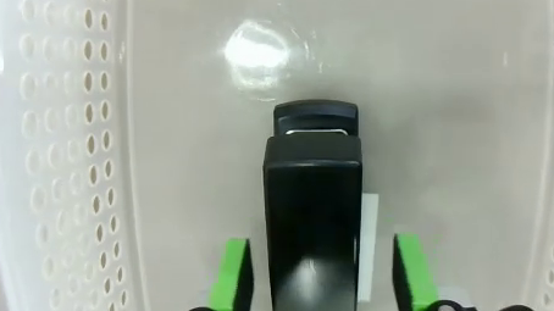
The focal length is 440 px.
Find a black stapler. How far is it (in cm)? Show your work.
Location: (312, 261)
Edges: (267, 250), (359, 250)
Size in pixels = 359 - 267 = 92 px
True size ≈ 2.7 cm
Depth = focal length * true size / size in pixels = 440 * 2.7 / 92 = 12.9 cm
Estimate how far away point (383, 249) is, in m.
0.18
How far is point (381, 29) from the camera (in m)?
0.17
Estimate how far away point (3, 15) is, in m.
0.10
